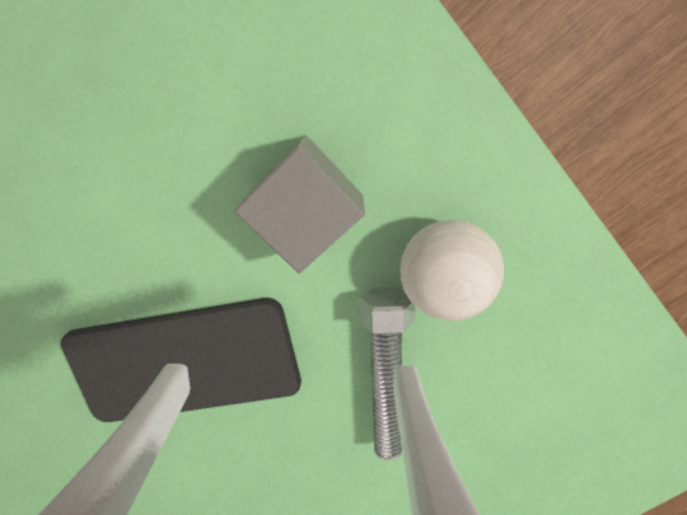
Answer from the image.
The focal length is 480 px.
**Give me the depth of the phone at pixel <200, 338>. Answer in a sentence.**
The scene depth at the phone at pixel <200, 338> is 315 millimeters.

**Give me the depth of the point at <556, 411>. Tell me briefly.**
The scene depth at the point at <556, 411> is 341 millimeters.

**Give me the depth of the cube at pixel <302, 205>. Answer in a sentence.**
The scene depth at the cube at pixel <302, 205> is 243 millimeters.

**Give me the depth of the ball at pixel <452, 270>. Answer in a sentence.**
The scene depth at the ball at pixel <452, 270> is 247 millimeters.

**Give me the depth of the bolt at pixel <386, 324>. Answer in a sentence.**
The scene depth at the bolt at pixel <386, 324> is 284 millimeters.

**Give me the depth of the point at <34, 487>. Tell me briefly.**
The scene depth at the point at <34, 487> is 373 millimeters.

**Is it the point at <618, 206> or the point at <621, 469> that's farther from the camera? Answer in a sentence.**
Of the point at <618, 206> and the point at <621, 469>, the more remote from the camera is the point at <618, 206>.

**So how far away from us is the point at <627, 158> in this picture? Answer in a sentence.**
In camera coordinates, the point at <627, 158> has a depth of 1067 millimeters.

